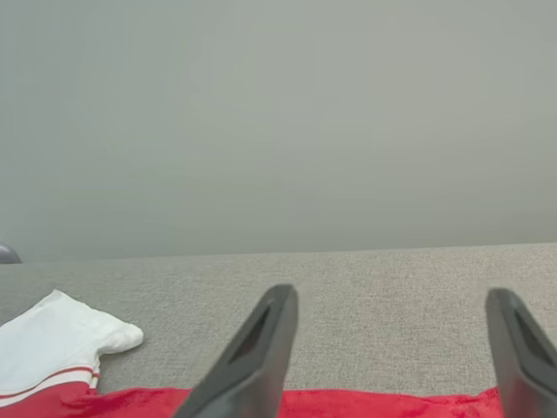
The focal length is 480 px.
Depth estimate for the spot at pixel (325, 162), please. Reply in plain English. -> The estimated depth of the spot at pixel (325, 162) from the camera is 640 millimetres.
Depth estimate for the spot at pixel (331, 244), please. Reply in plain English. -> The estimated depth of the spot at pixel (331, 244) from the camera is 702 millimetres.
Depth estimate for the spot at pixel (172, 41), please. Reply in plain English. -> The estimated depth of the spot at pixel (172, 41) from the camera is 620 millimetres.
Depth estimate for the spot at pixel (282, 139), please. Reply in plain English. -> The estimated depth of the spot at pixel (282, 139) from the camera is 641 millimetres.
